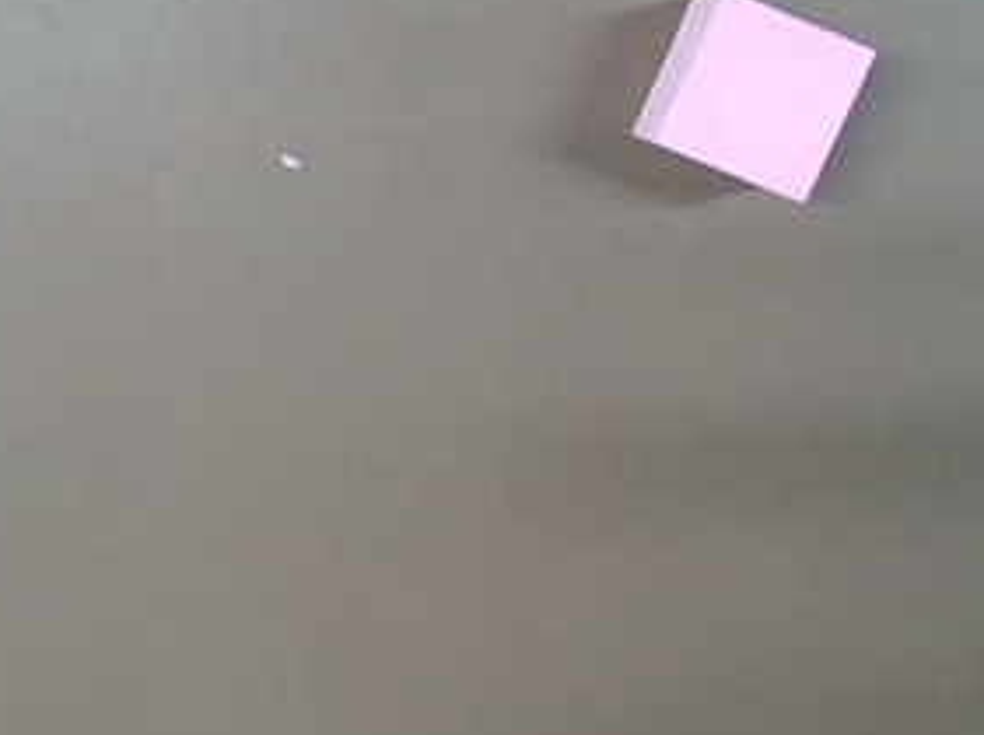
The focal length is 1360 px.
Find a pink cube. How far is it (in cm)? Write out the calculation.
Position in the image: (758, 85)
Opposite edges: (722, 168), (786, 17)
Apparent size = √((786 - 722)² + (168 - 17)²) = 164 px
True size ≈ 5.8 cm
Depth = focal length · true size / apparent size = 1360 · 5.8 / 164 = 48.1 cm
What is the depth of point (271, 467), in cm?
59.2
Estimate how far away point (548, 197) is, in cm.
56.5
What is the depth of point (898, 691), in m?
0.59
